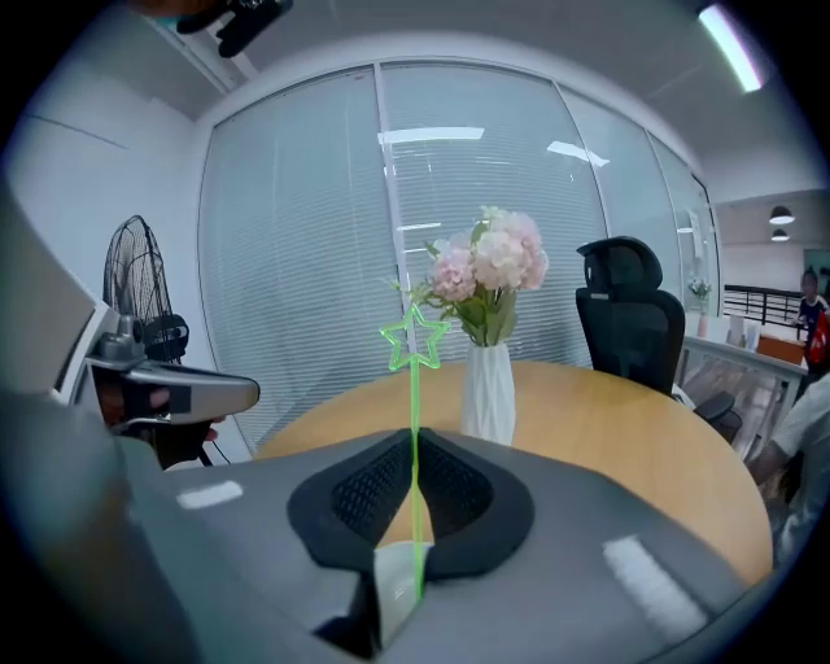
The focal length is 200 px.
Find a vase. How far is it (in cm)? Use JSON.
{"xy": [488, 411], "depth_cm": 21.5}
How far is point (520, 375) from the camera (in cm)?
61.5
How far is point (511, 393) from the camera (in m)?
0.22
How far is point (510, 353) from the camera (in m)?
0.83
